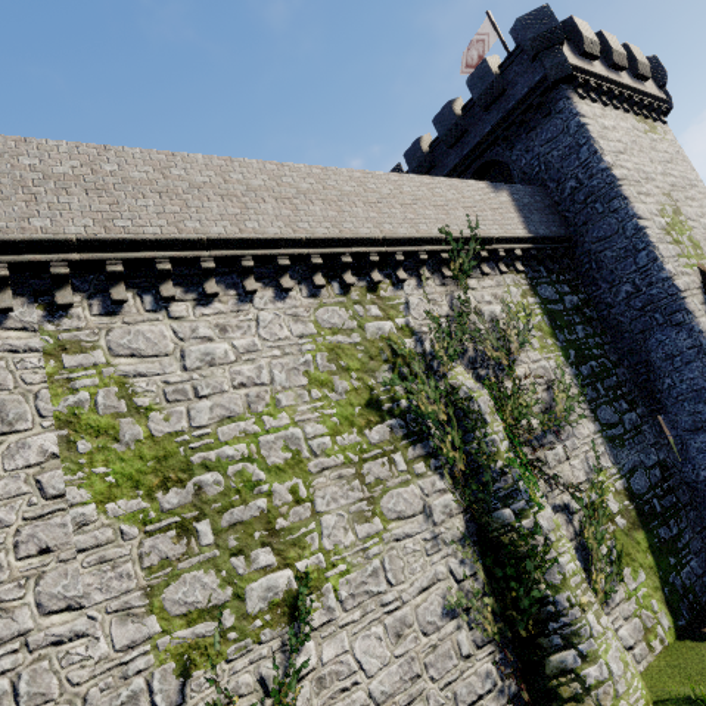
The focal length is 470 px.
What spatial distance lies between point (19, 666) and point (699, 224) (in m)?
27.0

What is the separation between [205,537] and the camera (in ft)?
29.9

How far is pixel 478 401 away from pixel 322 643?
7.21 meters

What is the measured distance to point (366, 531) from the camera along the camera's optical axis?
10872mm

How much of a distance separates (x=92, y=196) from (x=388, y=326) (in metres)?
7.99

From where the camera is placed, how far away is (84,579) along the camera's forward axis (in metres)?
7.94

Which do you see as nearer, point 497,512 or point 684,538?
point 497,512

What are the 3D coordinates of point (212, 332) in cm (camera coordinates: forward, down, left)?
(1075, -48, 322)

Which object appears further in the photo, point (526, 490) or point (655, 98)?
point (655, 98)

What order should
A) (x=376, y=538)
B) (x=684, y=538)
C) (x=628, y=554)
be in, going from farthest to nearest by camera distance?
1. (x=684, y=538)
2. (x=628, y=554)
3. (x=376, y=538)

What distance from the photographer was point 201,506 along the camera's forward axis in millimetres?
9277

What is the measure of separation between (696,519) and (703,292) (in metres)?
8.52

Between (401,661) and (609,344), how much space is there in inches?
582

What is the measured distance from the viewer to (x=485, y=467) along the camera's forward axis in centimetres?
1276

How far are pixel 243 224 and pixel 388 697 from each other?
1093 centimetres

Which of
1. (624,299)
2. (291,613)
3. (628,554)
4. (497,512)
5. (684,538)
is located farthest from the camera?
(624,299)

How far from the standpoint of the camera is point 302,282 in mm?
12594

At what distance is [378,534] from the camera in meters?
11.0

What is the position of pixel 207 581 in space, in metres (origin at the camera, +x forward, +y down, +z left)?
(8.86, 4.24, 2.72)

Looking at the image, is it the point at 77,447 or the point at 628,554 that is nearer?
the point at 77,447

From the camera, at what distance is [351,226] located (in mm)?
13614

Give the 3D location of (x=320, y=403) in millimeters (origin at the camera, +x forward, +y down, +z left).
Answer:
(11497, 1208, 797)

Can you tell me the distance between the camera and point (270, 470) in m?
10.3
